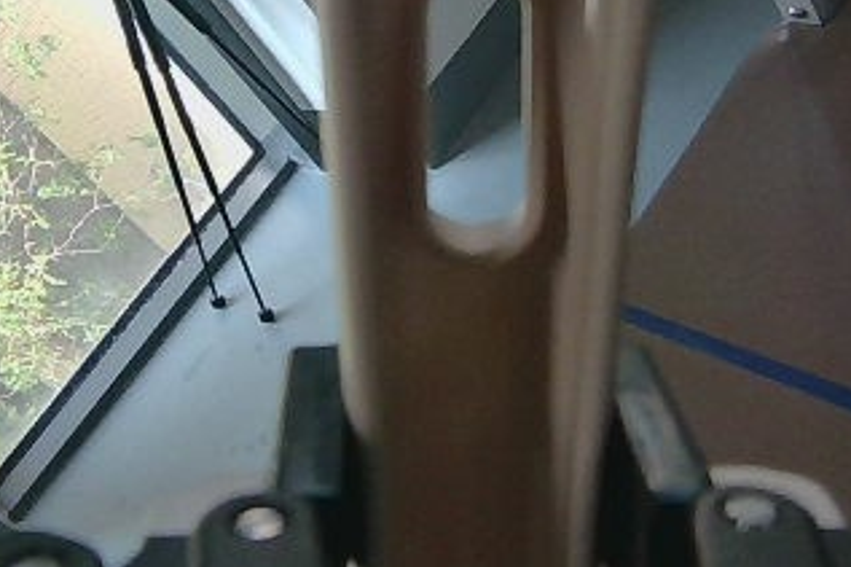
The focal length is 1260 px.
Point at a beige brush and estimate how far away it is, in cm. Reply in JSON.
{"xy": [479, 329], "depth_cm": 13.2}
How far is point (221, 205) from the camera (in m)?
2.120
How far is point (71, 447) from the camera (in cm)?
207.6
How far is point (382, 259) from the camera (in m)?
0.128
